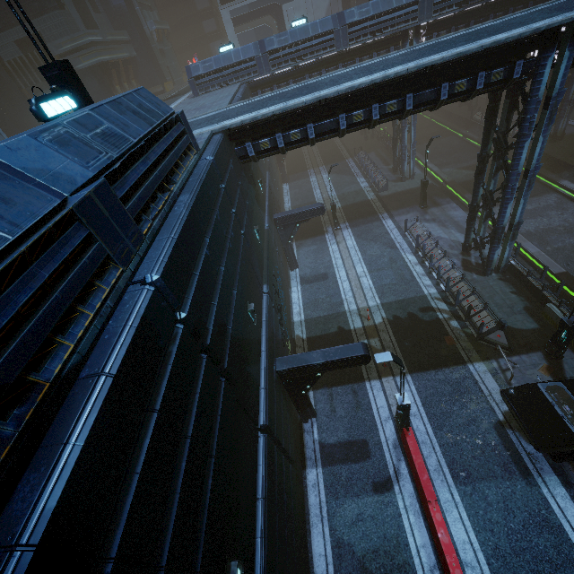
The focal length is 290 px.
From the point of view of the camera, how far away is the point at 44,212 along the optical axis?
3.54 meters

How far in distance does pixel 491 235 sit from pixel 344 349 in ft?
38.8

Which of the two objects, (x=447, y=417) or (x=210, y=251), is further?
(x=447, y=417)

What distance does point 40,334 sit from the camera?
10.1ft

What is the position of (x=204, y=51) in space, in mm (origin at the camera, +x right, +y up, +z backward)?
(-14878, 42682, -52031)

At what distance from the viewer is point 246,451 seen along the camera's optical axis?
715 centimetres

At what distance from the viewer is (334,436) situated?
13.4 m

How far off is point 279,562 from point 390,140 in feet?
136

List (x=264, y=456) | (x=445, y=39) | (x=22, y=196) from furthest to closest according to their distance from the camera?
(x=445, y=39) > (x=264, y=456) > (x=22, y=196)

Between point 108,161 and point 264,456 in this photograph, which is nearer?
point 108,161

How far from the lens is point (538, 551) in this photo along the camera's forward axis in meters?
9.31

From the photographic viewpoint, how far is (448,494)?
1088 centimetres

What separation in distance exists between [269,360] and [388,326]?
9.40 meters

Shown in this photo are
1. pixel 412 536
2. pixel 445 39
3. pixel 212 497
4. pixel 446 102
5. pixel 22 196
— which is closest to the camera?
pixel 22 196

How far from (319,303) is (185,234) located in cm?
1468

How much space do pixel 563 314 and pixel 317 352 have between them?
12.9 meters

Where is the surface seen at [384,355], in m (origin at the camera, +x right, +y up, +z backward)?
(3.22, -2.27, -9.50)

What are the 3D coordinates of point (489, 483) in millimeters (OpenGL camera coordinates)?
(7619, -7417, -10812)

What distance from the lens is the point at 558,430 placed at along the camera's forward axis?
9.94 m

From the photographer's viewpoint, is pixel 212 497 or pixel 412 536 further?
pixel 412 536

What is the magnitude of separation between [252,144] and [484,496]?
16462 mm

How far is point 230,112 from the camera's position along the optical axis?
1327 centimetres

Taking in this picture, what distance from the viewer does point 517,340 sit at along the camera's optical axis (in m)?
14.5
